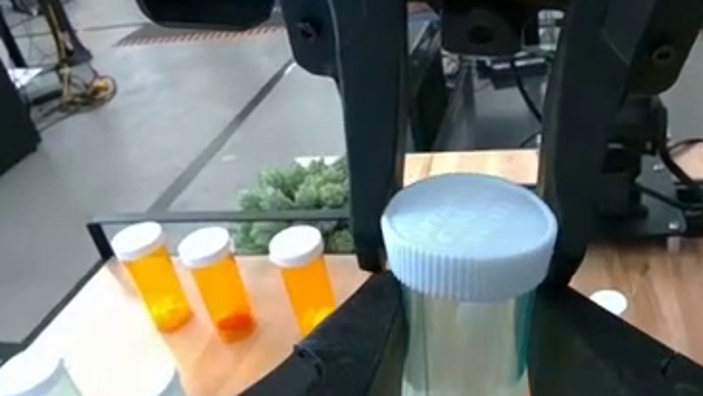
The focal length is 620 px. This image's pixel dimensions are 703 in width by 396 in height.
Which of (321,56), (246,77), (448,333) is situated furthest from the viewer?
(246,77)

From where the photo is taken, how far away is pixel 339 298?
0.361 metres

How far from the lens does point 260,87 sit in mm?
3530

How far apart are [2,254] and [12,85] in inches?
44.19

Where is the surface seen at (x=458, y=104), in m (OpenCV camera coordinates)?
(0.435, -0.376, 2.483)

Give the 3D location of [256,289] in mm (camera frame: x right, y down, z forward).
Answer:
(-57, 56, 390)

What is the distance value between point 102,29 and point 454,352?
549.2cm

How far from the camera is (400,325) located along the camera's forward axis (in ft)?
0.299

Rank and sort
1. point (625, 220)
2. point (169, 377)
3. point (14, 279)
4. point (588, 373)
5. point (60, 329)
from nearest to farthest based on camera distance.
point (588, 373) → point (169, 377) → point (60, 329) → point (625, 220) → point (14, 279)

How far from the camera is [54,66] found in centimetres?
387.2

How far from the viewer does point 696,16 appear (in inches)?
4.31

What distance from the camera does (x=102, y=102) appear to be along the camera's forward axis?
377.1cm

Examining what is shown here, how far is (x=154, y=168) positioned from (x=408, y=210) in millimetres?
2950

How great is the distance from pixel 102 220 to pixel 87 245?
2166 mm

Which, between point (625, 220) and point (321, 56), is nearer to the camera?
point (321, 56)

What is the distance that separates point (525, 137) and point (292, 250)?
2159 mm

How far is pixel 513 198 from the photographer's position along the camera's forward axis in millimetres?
105

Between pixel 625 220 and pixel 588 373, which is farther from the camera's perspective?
pixel 625 220

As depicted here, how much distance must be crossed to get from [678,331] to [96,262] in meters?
2.204

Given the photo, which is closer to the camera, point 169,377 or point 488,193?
point 488,193

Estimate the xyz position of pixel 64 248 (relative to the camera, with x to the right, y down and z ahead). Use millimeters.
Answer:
(-1077, 192, 2475)

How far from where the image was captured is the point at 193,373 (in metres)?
0.341

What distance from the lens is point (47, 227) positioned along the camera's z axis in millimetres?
2634
